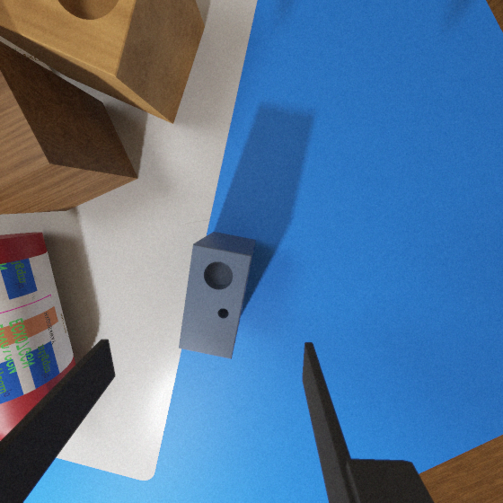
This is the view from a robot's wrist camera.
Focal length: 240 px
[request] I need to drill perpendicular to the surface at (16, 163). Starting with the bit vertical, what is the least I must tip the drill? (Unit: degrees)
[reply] 0°
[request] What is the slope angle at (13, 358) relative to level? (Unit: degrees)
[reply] 51°
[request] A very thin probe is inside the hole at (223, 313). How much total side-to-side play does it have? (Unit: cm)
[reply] 0.6 centimeters
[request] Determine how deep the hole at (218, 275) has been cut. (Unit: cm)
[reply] 0.8 centimeters
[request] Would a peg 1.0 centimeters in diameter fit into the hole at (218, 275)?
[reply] yes
